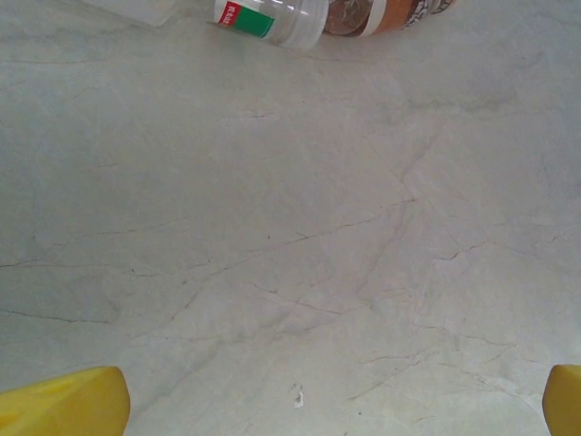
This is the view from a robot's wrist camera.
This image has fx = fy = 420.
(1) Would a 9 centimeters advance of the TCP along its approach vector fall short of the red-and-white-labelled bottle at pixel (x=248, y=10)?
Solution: yep
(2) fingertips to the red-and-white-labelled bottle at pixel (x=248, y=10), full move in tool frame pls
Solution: left 4.6 centimeters, up 8.3 centimeters, forward 18.7 centimeters
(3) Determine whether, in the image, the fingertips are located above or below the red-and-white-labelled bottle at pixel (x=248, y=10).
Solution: below
